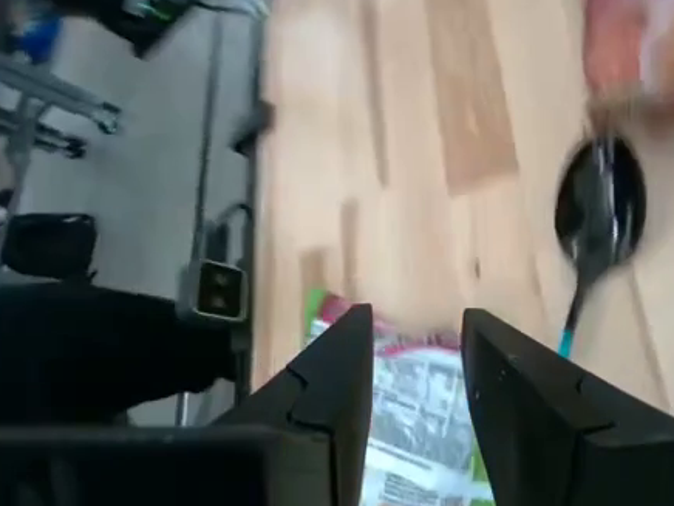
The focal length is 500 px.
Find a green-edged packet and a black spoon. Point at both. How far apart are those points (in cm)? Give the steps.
Green-edged packet: pixel (410, 424), depth ≈ 23.8 cm
Black spoon: pixel (602, 208), depth ≈ 22.3 cm
Difference in the image plane ≈ 13.2 cm
Depth difference = 23.8 - 22.3 = 1.5 cm
Straight-line distance = √(difference in the image plane² + depth difference²) = √(13.2² + 1.5²) = 13.3 cm
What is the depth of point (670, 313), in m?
0.212
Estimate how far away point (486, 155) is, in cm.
29.5
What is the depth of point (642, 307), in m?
0.220
